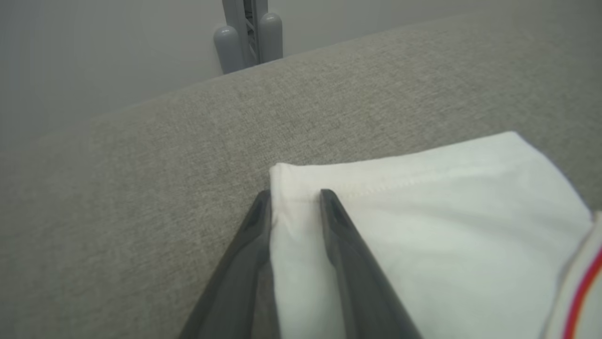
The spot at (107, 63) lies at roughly 32.1 cm from the camera.
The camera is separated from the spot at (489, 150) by 11.0 cm.
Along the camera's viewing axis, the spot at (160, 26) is 31.5 cm out.
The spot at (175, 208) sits 9.8 cm from the camera.
